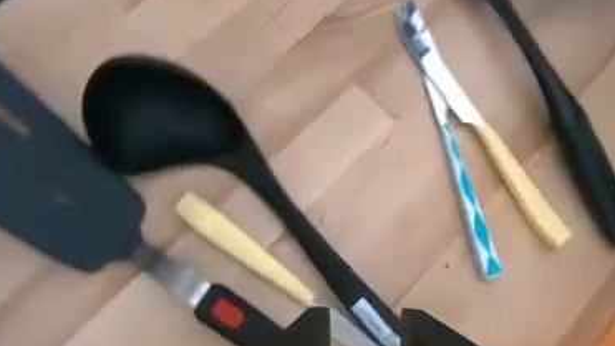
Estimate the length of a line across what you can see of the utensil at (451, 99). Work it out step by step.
Actual size ~ 21.4 cm
Edges: (396, 18), (553, 248)
Apparent size = sqrt((553 - 396)**2 + (248 - 18)**2) = 278 px
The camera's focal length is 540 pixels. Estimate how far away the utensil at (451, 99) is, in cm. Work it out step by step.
Distance from the camera = focal length * actual size / apparent size = 540 * 21.4 / 278 = 41.6 cm
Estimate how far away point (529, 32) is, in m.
0.443
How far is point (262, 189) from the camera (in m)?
0.367
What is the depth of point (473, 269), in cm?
39.6
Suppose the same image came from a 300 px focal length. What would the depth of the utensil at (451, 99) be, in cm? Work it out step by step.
Distance from the camera = focal length * actual size / apparent size = 300 * 21.4 / 278 = 23.1 cm
